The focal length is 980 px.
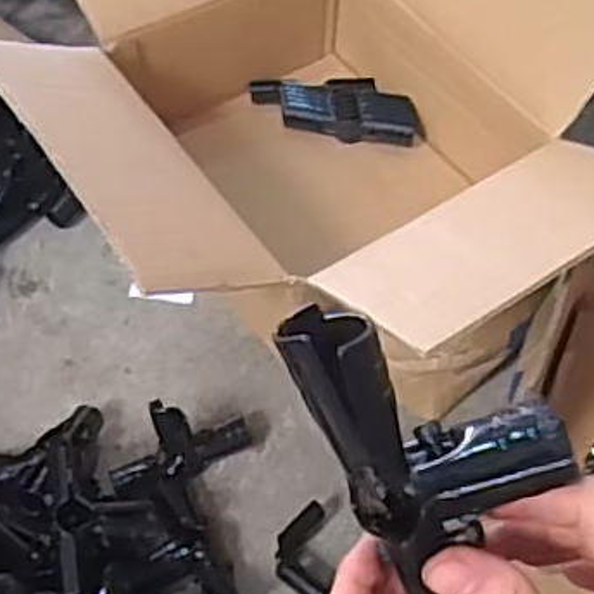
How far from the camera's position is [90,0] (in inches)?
33.63

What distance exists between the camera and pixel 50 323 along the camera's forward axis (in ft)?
3.34

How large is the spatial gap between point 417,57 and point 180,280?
0.40 metres

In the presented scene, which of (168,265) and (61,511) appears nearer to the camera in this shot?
(168,265)

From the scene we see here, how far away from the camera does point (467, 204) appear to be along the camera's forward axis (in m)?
0.77

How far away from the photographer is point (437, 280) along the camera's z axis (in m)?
0.68

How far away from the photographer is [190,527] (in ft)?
2.78

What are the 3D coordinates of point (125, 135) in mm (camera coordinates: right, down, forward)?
(-130, -122, 743)

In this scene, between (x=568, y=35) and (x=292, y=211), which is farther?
(x=292, y=211)

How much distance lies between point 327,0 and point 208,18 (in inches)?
5.39

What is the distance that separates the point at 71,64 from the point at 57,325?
32.7cm

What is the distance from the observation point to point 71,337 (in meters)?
1.01

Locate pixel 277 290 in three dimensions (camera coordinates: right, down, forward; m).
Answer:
(-0.015, -0.005, 0.751)

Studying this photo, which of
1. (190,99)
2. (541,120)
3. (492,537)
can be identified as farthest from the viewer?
(190,99)

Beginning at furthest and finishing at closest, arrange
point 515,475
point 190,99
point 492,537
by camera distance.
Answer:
point 190,99 > point 492,537 > point 515,475

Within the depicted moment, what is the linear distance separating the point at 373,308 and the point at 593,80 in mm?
282

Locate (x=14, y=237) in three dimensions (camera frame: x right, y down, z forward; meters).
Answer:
(-0.311, -0.066, 1.089)

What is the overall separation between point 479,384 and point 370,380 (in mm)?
634

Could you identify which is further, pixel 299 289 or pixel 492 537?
pixel 299 289

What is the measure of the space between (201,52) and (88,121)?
24.4 cm

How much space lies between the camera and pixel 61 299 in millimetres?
1040

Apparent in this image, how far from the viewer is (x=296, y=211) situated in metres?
0.91

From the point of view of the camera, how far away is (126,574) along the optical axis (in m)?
0.78
